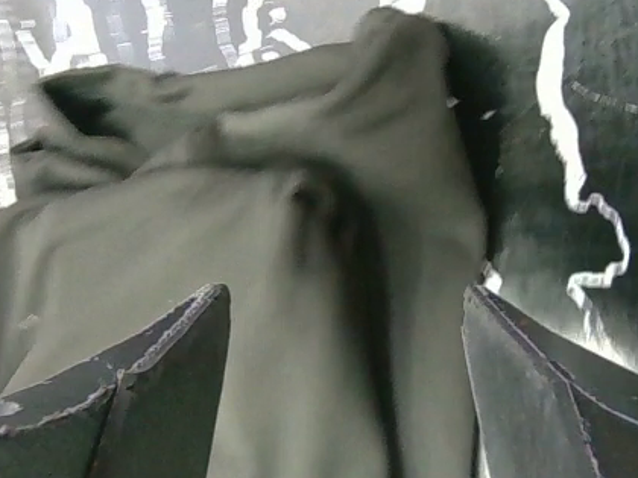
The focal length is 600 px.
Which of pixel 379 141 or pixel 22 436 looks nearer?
pixel 22 436

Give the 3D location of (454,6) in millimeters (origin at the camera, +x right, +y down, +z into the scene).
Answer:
(39, -67, 167)

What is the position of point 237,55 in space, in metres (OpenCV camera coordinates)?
(-0.031, -0.071, 0.230)

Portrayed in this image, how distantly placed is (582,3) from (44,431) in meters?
0.147

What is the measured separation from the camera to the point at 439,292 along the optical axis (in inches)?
7.10

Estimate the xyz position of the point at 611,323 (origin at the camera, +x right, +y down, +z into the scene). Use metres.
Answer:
(0.075, 0.022, 0.149)

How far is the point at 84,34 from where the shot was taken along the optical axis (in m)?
0.304

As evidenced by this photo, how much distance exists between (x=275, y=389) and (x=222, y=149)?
85 mm

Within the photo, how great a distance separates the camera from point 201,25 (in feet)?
0.795

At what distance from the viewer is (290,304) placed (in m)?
0.182

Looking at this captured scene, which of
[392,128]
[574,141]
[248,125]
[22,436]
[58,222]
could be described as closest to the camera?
[22,436]

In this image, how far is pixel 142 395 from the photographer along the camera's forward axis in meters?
0.091

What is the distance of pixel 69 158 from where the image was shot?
0.279m

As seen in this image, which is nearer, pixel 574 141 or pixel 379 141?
pixel 574 141

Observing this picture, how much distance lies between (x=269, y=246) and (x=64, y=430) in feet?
0.388

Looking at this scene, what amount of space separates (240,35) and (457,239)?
0.392 ft

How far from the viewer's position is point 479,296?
13.4 cm

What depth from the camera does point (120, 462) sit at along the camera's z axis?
0.083 m

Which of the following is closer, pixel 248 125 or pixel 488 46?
pixel 488 46

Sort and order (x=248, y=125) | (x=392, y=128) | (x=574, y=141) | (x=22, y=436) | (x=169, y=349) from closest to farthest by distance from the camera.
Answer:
(x=22, y=436) → (x=169, y=349) → (x=574, y=141) → (x=392, y=128) → (x=248, y=125)

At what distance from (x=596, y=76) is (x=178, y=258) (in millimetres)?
145

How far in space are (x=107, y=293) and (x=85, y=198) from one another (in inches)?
1.62

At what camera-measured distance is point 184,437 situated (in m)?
0.113
